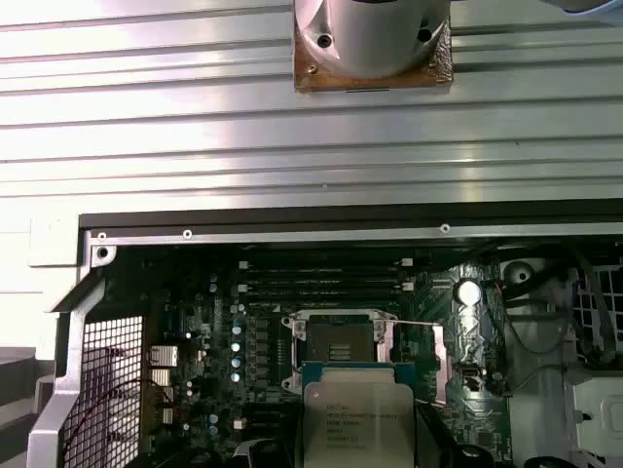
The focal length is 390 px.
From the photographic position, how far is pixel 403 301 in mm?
341

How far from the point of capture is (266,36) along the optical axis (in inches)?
16.05

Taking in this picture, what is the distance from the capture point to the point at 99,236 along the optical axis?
0.21m

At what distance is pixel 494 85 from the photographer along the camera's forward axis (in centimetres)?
38.1

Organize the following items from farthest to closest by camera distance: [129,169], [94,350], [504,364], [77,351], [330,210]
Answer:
[129,169] → [504,364] → [94,350] → [77,351] → [330,210]

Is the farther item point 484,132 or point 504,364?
point 484,132

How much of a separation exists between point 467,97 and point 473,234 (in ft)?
0.80

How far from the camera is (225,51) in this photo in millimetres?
410

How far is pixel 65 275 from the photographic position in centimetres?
21.8

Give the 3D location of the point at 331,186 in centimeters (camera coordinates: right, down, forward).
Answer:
(1.9, -5.2, 38.6)

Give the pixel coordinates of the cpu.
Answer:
[358,419]

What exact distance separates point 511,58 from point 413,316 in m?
0.28

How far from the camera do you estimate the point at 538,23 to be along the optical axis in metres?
0.38

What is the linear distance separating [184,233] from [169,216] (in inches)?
0.50

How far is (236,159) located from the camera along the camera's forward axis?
396mm

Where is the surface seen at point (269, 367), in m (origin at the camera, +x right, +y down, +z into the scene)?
(-0.038, 0.113, 0.340)

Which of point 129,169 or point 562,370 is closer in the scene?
point 562,370

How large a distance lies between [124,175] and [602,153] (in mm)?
479
